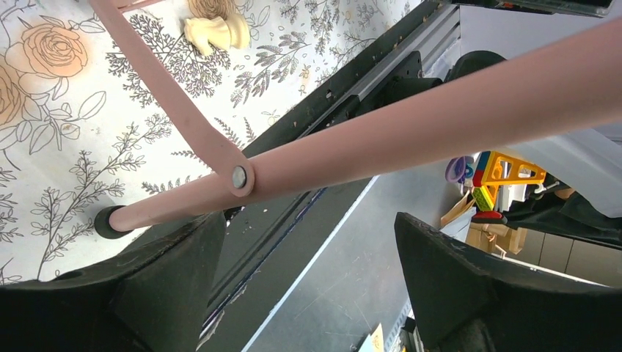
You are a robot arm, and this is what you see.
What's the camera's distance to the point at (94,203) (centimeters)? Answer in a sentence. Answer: The camera is 19.0 cm from the point at (94,203).
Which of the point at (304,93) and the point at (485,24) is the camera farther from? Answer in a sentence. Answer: The point at (485,24), it's more distant.
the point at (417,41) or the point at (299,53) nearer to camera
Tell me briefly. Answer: The point at (299,53), I think.
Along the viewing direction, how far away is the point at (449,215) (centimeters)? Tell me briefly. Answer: Looks like 73.2 cm.
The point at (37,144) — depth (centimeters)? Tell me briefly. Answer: Depth: 16.5 cm.
